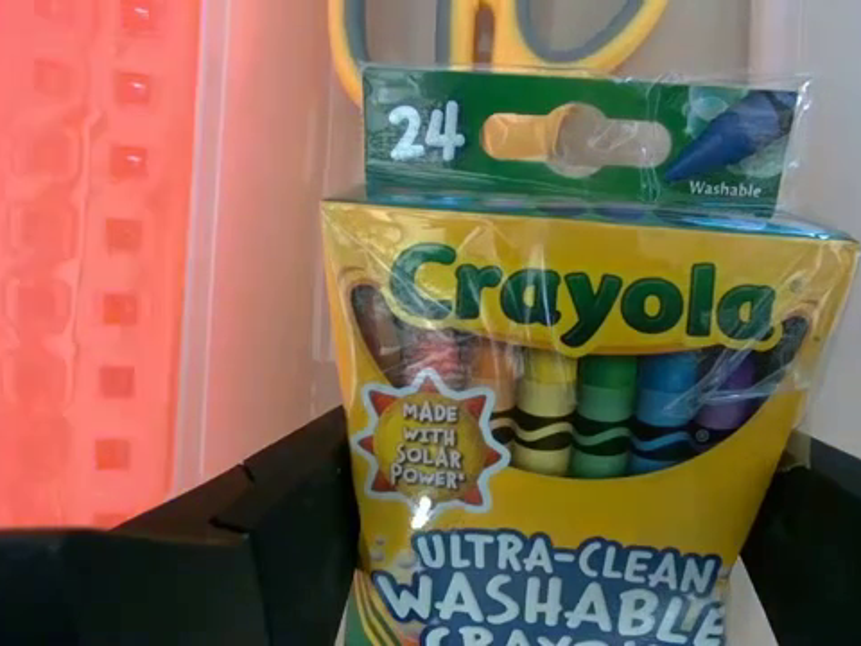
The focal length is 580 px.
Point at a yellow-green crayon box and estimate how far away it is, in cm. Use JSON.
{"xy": [583, 322], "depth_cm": 7.0}
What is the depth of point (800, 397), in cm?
7.4
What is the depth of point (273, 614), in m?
0.06
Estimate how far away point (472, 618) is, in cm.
8.1
